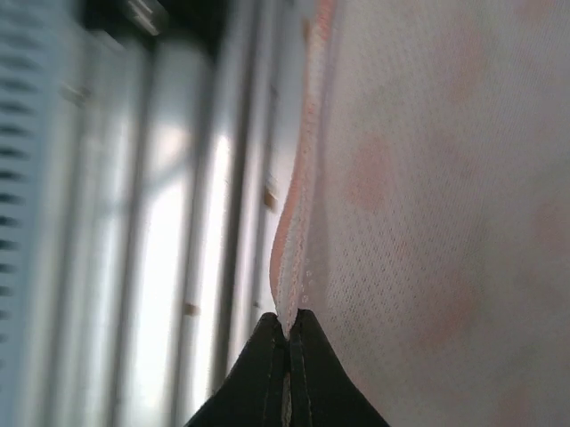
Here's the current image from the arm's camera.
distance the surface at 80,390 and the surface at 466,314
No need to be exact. 7 inches
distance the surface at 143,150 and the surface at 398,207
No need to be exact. 5 inches
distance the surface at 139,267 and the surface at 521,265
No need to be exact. 6 inches
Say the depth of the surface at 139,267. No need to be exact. 6 inches
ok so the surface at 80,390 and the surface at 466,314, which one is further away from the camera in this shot The surface at 80,390
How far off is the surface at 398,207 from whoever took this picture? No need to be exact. 5 inches
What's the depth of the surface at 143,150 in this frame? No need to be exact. 7 inches
